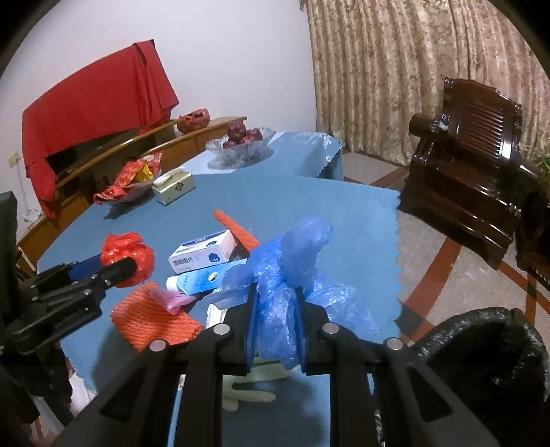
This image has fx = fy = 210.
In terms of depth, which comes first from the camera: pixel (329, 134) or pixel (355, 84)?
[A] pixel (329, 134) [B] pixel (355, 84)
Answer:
B
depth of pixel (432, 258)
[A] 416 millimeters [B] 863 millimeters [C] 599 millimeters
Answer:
B
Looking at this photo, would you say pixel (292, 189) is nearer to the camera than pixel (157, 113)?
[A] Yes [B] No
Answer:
A
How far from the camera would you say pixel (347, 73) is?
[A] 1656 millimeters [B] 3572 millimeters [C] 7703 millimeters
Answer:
A
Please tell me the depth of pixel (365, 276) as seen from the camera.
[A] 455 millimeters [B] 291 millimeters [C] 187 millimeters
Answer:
B
